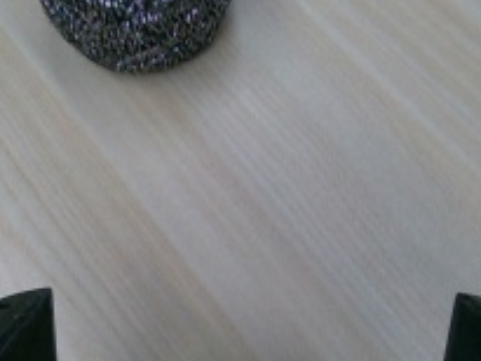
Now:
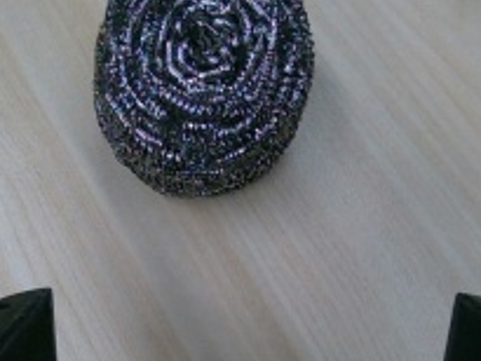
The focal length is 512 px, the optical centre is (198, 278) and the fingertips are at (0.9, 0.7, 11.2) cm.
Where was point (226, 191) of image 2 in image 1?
[177, 63]
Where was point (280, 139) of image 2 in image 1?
out of view
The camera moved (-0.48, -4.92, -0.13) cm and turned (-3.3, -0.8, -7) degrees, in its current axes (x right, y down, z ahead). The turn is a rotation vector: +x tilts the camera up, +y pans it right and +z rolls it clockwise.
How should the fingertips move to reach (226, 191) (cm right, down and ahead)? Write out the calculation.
In image 1: (177, 63)
Lens distortion: small
With the camera's turn undone = (177, 63) rotated by (3.3, 0.8, 7) degrees = (213, 27)
Disparity in y = 27 − 191 = -164 px
Pixels from centre = 27 − 278 = -251 px
Depth = (focal length × move down − pixels from centre × move ahead) / disparity = (512 × (-4.92) − (-251) × (-0.13)) / (-164) = (-2519.04 − 32.63) / (-164) = -2551.67 / (-164) = 15.6 cm
Right of the camera = (x − centre x) × depth / focal length = (226 − 198) × 15.6 / 512 = 0.9 cm
Down from the camera = (y − centre y) × depth / focal length = (191 − 278) × 15.6 / 512 = -2.7 cm
From the fingertips = (right, down, depth) − fingertips = (0.9, -2.7, 15.6) − (0.9, 0.7, 11.2) = (0.0, -3.4, 4.4) cm
Is that point where the fingertips would close? no
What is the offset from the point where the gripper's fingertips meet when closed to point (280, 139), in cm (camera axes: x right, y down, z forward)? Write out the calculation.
In image 1: out of view, so can't triangulate
Depth by eye ≈ 13.1 cm
Right of the camera = (x − centre x) × depth / focal length = (280 − 198) × 13.1 / 512 = 2.1 cm
Down from the camera = (y − centre y) × depth / focal length = (139 − 278) × 13.1 / 512 = -3.6 cm
From the fingertips = (right, down, depth) − fingertips = (2.1, -3.6, 13.1) − (0.9, 0.7, 11.2) = (1.2, -4.3, 1.9) cm
Is that point where the fingertips would close? no
